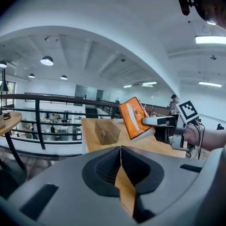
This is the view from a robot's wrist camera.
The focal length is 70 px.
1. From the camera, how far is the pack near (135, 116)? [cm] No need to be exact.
23 centimeters.
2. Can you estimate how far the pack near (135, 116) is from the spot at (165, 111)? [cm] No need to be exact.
542 centimeters.
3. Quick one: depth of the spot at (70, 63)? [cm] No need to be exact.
418 centimeters.
